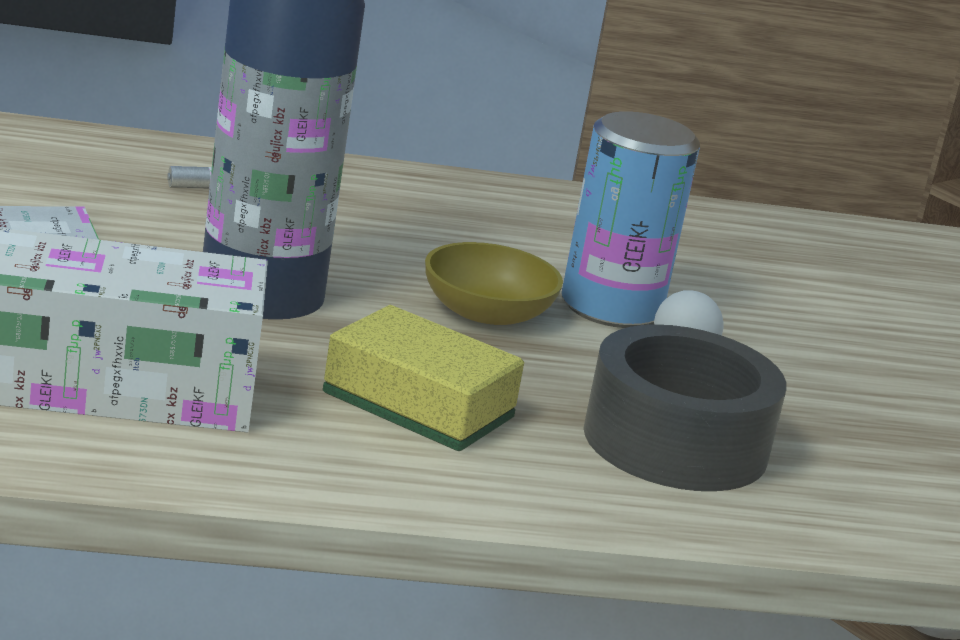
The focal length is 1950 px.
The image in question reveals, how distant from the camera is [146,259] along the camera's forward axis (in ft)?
3.371

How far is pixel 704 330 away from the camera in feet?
3.819

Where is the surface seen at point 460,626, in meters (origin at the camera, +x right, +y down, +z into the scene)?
(-0.024, 0.377, 2.397)

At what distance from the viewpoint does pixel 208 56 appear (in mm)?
4237

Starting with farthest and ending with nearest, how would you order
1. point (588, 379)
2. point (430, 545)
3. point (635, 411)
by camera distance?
point (588, 379) → point (635, 411) → point (430, 545)

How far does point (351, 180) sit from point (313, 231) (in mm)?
241

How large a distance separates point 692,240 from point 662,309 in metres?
0.205

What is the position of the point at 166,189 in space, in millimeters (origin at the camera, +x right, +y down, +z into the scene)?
(-209, -87, 1301)

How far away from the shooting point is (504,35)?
4.742 metres

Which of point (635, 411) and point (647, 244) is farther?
point (647, 244)

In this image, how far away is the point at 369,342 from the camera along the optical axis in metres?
1.055

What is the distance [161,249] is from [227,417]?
101 mm

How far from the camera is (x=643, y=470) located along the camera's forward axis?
1.039 m

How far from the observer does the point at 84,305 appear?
98.1 centimetres

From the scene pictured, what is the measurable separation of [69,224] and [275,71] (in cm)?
20.0

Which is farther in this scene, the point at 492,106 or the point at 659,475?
the point at 492,106

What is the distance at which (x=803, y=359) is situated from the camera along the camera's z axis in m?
1.216
